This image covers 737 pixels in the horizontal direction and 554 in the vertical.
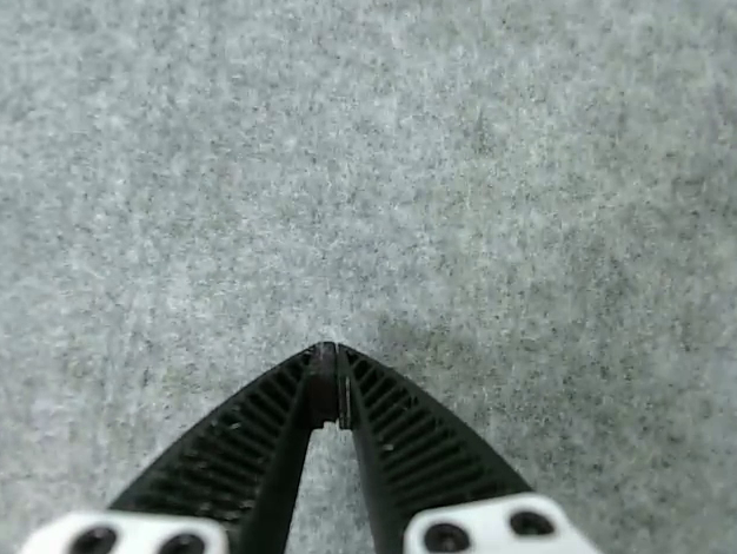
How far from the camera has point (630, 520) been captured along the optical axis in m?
0.13

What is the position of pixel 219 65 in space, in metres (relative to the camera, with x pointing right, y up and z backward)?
(-0.043, 0.061, -0.153)

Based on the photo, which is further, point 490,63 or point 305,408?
point 490,63

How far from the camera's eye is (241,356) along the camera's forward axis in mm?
141

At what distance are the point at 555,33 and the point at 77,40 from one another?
138 millimetres

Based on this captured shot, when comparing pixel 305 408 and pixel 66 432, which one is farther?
pixel 66 432

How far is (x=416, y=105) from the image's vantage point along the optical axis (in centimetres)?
14.7

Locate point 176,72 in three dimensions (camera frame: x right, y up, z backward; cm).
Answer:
(-5.6, 5.9, -15.4)

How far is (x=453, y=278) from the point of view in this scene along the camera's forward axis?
0.455 ft

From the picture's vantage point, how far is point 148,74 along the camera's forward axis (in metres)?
0.15

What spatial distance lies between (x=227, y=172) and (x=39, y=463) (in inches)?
3.64

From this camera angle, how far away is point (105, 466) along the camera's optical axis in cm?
14.0

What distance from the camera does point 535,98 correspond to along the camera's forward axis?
0.474 ft

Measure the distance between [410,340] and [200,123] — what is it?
8.5 centimetres

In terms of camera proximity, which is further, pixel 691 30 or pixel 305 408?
pixel 691 30

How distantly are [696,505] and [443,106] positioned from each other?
0.377 feet

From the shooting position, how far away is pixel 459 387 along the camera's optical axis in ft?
0.44

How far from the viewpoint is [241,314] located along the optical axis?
5.60 inches

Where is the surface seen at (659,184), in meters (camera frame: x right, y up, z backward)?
(0.074, 0.024, -0.139)

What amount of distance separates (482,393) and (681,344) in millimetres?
49

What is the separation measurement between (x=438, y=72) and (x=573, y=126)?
0.04m
